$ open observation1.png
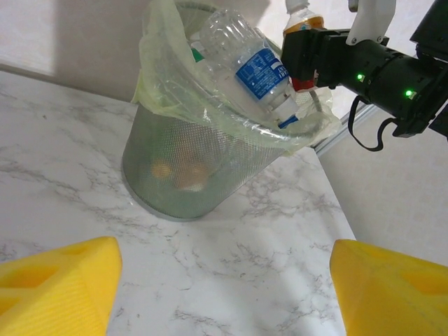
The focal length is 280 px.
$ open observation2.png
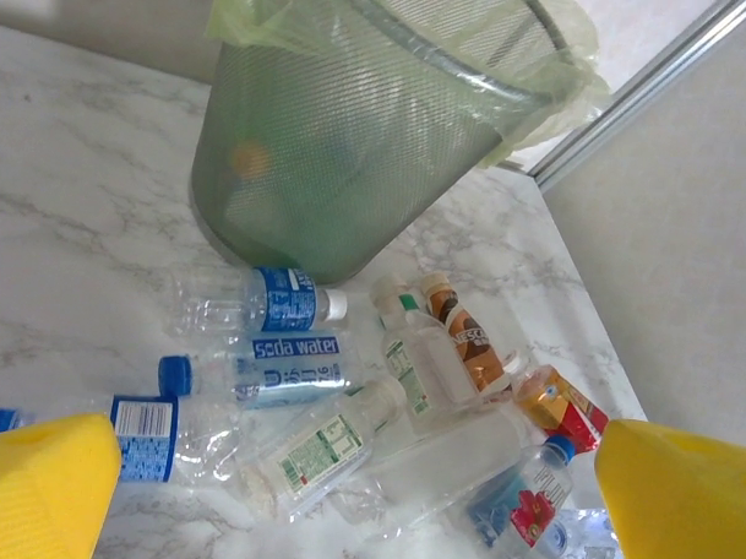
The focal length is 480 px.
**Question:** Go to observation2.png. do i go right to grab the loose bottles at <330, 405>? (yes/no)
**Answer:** No

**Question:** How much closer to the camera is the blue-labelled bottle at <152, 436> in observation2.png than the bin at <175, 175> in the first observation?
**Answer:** 9.5cm

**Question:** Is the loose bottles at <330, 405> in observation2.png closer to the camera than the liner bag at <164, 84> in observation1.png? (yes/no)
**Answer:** No

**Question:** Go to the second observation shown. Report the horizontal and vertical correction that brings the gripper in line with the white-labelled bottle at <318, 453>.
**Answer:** Left by 2.9cm and down by 20.2cm

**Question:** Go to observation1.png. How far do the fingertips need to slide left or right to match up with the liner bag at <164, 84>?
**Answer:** Left by 6.7cm

